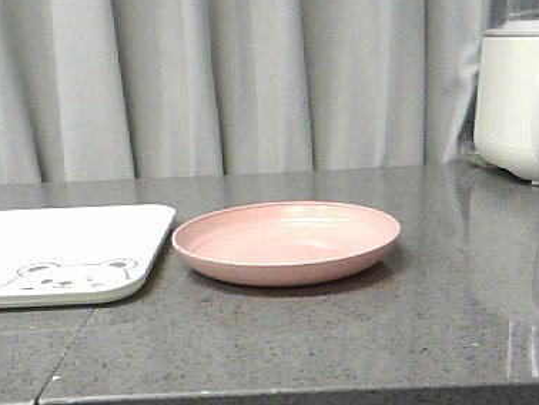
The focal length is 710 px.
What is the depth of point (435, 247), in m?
0.64
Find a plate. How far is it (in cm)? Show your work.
Location: (277, 243)
Endpoints: (173, 243), (394, 243)
Span in pixels = 394 - 173 = 221 px
Actual span: about 18.9 cm
Distance = focal length * actual span / span in pixels = 710 * 18.9 / 221 = 60.7 cm
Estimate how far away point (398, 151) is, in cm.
100.5
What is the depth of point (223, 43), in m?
0.96
